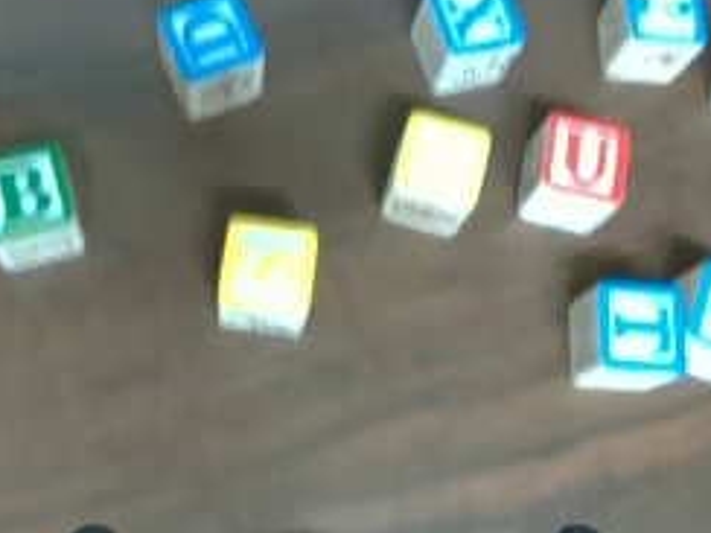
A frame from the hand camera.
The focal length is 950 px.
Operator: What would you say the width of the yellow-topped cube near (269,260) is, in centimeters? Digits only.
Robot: 3.0
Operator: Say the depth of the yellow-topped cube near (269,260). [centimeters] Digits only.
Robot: 31.2
